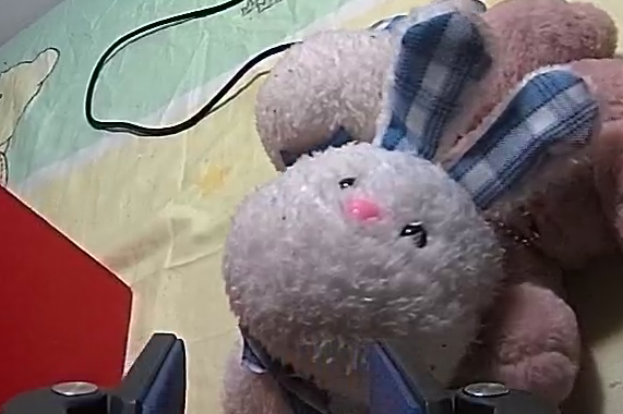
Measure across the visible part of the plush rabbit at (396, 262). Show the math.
Actual span ~ 7.1 cm
Edge pixels: (282, 173), (479, 328)
Span in pixels = sqrt((479 - 282)**2 + (328 - 173)**2) = 251 px
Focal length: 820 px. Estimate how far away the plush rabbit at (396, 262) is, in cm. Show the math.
Distance from the camera = focal length * actual span / span in pixels = 820 * 7.1 / 251 = 23.2 cm
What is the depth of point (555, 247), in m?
0.245
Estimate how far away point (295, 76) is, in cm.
30.9
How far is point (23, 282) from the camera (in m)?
0.344
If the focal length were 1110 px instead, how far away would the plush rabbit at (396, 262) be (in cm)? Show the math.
Distance from the camera = focal length * actual span / span in pixels = 1110 * 7.1 / 251 = 31.4 cm
